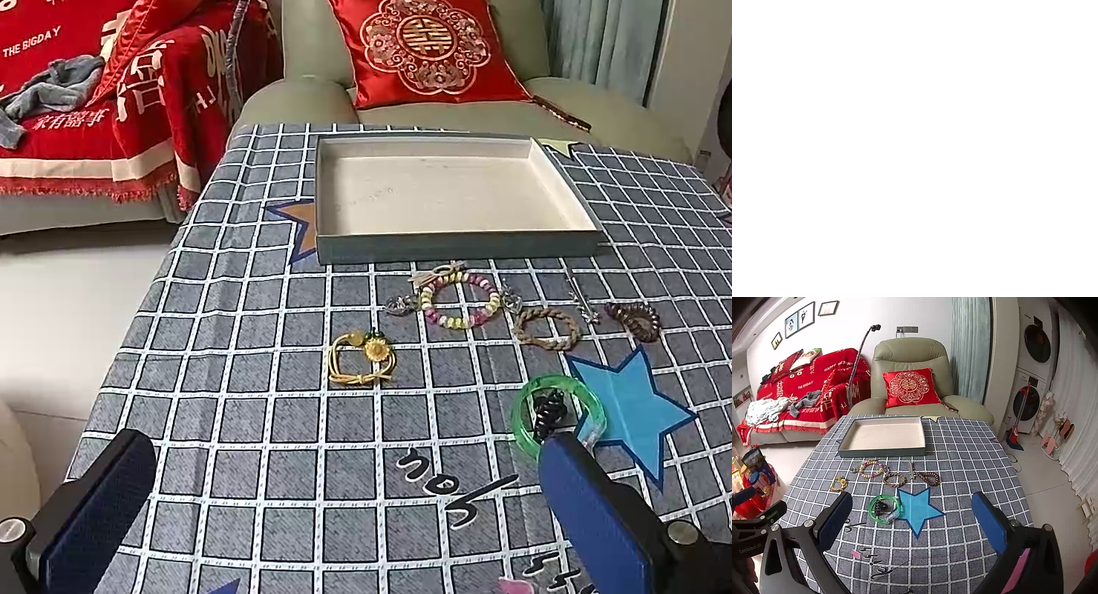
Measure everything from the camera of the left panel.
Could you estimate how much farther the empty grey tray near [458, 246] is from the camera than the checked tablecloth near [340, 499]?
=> About 5.7 inches.
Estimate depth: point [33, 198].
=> 40.7 inches.
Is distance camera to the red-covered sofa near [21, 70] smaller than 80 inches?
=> yes
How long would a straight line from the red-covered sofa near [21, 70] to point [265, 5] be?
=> approx 38.7 inches
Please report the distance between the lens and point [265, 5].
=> Close to 52.4 inches.
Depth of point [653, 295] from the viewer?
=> Approximately 15.9 inches.
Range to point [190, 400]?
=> I'd estimate 12.8 inches.
